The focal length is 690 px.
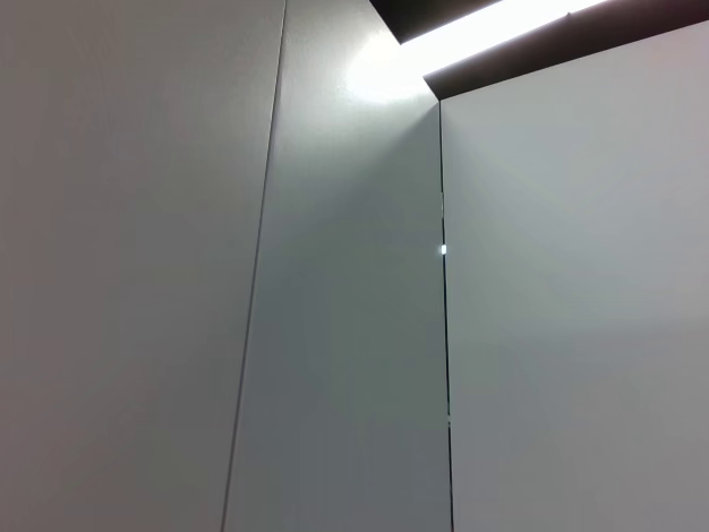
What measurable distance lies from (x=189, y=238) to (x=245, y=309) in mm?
79

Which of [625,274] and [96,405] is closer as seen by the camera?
[96,405]

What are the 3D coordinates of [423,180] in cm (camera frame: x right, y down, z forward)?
(9.8, -12.2, 98.4)

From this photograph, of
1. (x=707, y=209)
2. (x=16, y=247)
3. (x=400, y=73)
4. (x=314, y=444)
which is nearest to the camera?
(x=16, y=247)

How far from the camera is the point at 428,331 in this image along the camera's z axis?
0.892 metres

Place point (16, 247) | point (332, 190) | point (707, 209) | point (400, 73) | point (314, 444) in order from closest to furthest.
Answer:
point (16, 247) → point (314, 444) → point (332, 190) → point (707, 209) → point (400, 73)

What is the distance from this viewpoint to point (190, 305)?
1.664 feet

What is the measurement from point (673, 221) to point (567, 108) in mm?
238

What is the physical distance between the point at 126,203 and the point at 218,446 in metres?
0.186

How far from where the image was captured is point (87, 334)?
16.69 inches

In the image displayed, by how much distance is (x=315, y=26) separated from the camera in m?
0.772

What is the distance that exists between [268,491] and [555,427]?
404 millimetres

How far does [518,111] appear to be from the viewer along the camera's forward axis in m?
1.026

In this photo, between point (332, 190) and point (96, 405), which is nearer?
point (96, 405)

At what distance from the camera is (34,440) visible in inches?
15.01

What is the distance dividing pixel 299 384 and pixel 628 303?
1.415 feet

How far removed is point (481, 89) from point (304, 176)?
505mm

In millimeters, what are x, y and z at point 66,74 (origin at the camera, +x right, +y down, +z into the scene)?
(-187, -125, 451)

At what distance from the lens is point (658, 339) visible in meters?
0.788

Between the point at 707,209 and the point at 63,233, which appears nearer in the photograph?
the point at 63,233

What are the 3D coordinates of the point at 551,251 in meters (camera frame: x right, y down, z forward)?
(0.256, -0.018, 0.905)

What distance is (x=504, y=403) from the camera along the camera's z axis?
85.8 cm

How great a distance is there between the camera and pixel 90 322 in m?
0.427
